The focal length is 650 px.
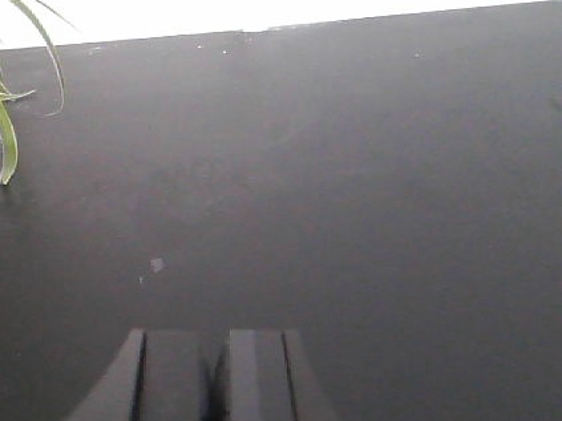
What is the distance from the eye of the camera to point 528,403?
0.30m

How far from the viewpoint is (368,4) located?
0.78 meters

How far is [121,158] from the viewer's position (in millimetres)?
520

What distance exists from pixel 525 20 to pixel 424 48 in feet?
0.46

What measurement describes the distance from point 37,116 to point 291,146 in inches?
9.92

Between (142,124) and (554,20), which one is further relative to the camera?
(554,20)

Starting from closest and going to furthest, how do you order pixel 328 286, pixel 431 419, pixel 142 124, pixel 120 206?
pixel 431 419 → pixel 328 286 → pixel 120 206 → pixel 142 124

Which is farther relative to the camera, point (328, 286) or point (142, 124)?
point (142, 124)

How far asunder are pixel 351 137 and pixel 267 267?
0.18 metres

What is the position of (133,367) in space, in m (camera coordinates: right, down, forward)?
(-0.023, 0.025, 0.101)

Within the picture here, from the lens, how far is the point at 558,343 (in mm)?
329

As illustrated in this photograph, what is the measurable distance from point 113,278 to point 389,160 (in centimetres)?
22.4

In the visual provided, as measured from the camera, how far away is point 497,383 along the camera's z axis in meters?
0.31

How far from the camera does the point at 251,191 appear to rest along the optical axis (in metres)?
0.47

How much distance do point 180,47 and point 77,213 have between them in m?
0.36

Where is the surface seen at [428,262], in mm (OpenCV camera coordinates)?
(84, 30, 389)

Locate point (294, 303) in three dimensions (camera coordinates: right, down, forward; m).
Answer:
(0.007, 0.051, 0.359)

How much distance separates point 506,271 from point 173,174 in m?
0.24

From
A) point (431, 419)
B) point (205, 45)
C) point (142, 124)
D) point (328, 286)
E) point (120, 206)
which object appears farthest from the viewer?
point (205, 45)

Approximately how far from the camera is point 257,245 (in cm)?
41.0

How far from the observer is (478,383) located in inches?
12.12

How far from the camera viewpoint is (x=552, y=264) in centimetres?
38.3

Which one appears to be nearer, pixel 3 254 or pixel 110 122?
pixel 3 254
